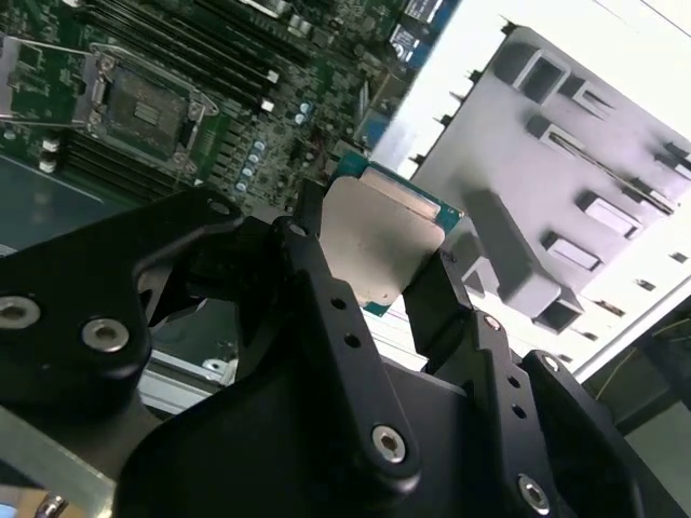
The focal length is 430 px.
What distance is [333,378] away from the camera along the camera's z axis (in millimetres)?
68

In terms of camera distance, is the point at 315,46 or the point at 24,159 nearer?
the point at 315,46

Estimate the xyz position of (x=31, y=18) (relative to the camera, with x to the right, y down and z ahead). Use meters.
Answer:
(-0.230, -0.175, 0.312)

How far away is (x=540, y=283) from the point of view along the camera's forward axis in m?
0.267

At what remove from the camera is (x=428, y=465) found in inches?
2.74

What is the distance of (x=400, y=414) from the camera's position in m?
0.067

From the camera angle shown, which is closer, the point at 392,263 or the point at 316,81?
the point at 392,263

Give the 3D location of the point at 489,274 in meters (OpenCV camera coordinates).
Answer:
(0.147, 0.018, 0.430)

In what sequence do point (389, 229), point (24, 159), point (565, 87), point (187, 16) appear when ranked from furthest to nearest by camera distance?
point (24, 159), point (565, 87), point (187, 16), point (389, 229)

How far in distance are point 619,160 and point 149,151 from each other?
40.1 cm

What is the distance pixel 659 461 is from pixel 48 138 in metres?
2.188

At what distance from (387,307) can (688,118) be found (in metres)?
0.351

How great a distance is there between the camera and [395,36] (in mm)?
306

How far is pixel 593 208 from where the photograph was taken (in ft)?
1.236

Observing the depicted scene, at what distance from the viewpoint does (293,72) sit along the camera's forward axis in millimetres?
325

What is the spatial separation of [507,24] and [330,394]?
34.4 centimetres

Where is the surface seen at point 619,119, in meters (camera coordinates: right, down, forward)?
(0.225, -0.113, 0.346)

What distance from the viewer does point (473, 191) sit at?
1.261ft

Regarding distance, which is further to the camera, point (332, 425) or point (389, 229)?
point (389, 229)

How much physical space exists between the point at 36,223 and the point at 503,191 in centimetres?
38.6

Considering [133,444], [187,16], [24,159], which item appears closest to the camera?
[133,444]

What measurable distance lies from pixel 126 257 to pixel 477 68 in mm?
331

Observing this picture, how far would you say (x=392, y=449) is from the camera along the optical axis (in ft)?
0.204
